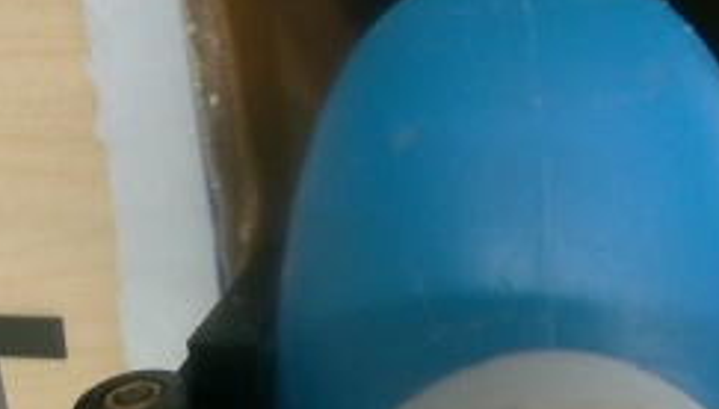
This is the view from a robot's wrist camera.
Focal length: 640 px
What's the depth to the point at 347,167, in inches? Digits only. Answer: 3.1
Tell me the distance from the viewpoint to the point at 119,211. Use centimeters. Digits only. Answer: 29.6
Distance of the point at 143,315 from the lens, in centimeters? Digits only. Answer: 30.2
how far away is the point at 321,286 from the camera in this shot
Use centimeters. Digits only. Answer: 7.5
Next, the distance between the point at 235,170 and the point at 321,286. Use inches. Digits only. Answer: 1.4
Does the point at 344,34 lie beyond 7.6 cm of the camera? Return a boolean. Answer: true
